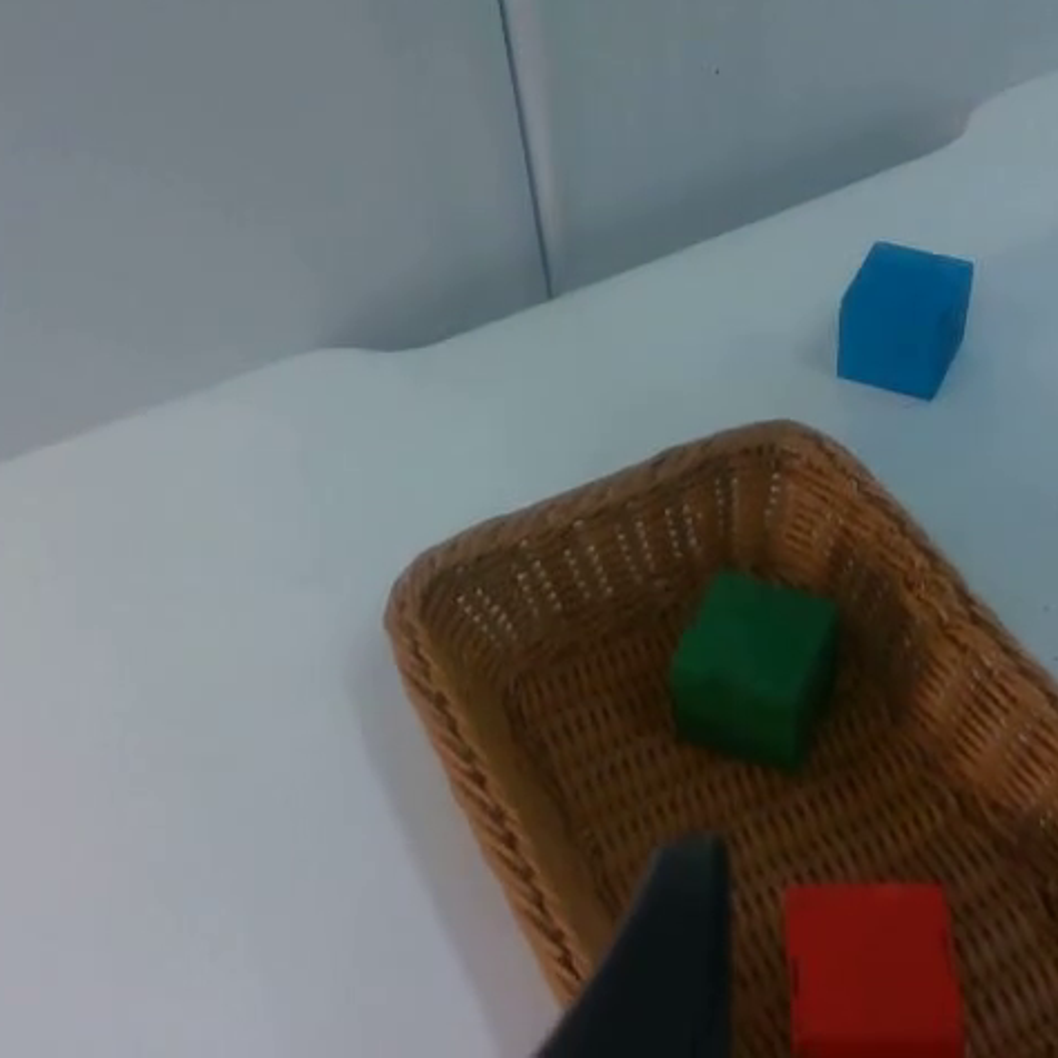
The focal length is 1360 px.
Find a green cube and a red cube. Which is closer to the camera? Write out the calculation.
Green cube: pixel (755, 666), depth: about 48.3 cm
Red cube: pixel (873, 972), depth: about 40.7 cm
Compare the depths: 40.7 < 48.3
Closer: red cube
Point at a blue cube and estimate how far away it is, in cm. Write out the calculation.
Pixel: (900, 322)
Endpoints: (886, 390), (918, 248)
Size in the image = sqrt((918 - 886)^2 + (390 - 248)^2) = 146 px
Actual size: about 6.8 cm
Depth = focal length * actual size / size in the image = 1360 * 6.8 / 146 = 63.3 cm
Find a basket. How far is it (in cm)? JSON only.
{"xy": [483, 722], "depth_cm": 49.9}
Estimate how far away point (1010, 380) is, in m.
0.67
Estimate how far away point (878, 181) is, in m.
0.78
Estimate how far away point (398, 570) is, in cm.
60.1
